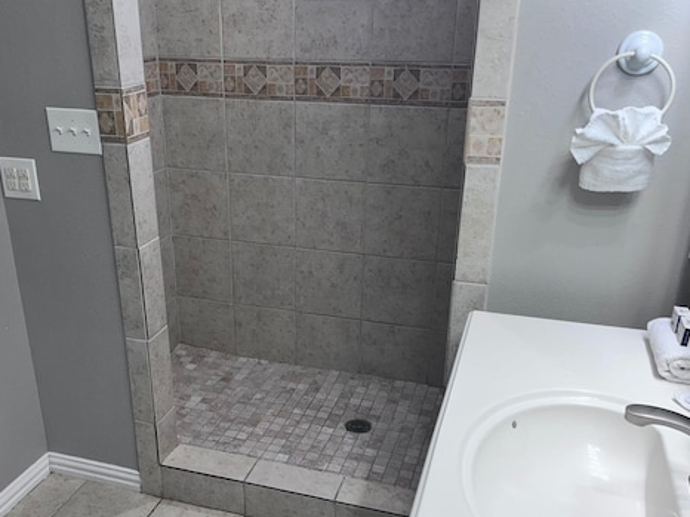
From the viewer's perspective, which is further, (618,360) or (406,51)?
(406,51)

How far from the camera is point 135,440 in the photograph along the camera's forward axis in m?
2.26

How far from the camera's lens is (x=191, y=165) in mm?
2890

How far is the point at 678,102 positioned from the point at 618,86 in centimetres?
13

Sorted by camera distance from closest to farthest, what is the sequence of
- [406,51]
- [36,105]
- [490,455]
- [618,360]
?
[490,455], [618,360], [36,105], [406,51]

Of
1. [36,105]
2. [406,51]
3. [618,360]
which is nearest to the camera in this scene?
[618,360]

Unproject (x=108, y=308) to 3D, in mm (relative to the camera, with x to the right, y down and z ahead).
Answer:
(-720, 153, 2118)

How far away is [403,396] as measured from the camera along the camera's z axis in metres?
2.84

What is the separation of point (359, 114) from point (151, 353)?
116 cm

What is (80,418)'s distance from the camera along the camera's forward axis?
2.29 metres

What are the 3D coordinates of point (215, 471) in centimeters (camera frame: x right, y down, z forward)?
(-42, 69, 223)

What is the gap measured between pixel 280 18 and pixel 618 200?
1.46 metres

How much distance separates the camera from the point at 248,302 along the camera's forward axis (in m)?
3.04

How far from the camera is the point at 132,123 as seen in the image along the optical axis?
1.92 meters

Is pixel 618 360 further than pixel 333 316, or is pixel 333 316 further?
pixel 333 316

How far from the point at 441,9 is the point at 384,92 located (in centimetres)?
33

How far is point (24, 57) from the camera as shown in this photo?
1906 millimetres

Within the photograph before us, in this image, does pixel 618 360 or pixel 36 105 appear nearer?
pixel 618 360

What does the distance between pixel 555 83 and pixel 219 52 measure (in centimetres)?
147

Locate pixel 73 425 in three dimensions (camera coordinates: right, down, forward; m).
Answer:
(-0.92, 0.56, 2.32)

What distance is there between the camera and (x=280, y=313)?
9.90ft

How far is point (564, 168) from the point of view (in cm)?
171

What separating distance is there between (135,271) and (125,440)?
2.03 feet
